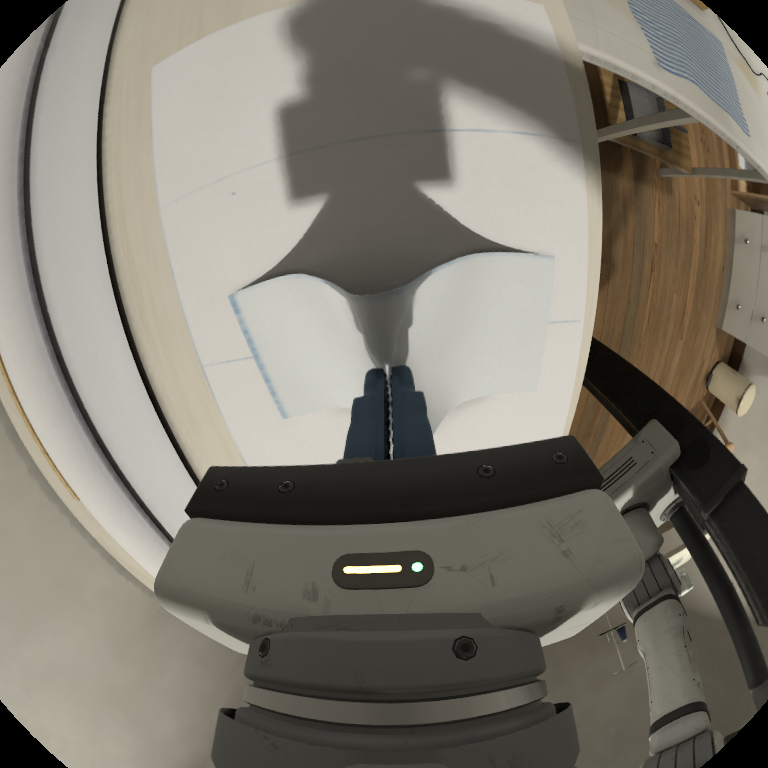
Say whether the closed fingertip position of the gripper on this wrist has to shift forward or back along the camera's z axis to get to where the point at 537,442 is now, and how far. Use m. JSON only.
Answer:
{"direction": "back", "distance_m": 0.090}

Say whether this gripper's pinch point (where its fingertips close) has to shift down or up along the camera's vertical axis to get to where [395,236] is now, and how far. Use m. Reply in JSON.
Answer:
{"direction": "up", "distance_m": 0.106}

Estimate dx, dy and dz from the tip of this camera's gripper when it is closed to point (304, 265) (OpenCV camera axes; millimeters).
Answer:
(-63, -89, 45)

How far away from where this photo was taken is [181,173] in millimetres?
163

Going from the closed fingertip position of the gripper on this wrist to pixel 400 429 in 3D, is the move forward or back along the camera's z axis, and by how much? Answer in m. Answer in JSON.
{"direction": "back", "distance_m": 0.054}

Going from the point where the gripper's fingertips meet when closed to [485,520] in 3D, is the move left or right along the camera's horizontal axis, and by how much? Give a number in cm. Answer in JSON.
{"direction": "right", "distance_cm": 1.8}

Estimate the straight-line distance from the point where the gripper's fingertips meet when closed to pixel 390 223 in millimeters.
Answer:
118

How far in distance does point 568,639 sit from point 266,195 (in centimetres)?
321.0

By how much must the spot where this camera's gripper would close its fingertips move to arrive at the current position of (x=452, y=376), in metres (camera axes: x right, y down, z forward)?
(0.049, -0.005, 0.062)

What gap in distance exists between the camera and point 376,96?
0.473ft

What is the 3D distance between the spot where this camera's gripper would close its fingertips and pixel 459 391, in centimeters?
9.9

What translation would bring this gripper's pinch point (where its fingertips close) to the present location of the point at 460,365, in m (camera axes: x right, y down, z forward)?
(0.056, -0.014, 0.063)

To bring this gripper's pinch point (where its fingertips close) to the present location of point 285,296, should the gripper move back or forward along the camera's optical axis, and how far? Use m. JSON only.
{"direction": "forward", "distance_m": 0.044}

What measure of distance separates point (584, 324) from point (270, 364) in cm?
28.4

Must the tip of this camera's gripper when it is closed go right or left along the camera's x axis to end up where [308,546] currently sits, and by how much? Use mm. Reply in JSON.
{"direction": "left", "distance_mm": 19}

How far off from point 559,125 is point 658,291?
1.523 m

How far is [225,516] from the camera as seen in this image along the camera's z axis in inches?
2.49

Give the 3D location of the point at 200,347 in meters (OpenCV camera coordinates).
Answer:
(-0.169, -0.034, 0.240)

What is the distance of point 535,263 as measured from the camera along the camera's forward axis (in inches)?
7.98

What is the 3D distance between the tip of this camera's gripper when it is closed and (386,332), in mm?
40
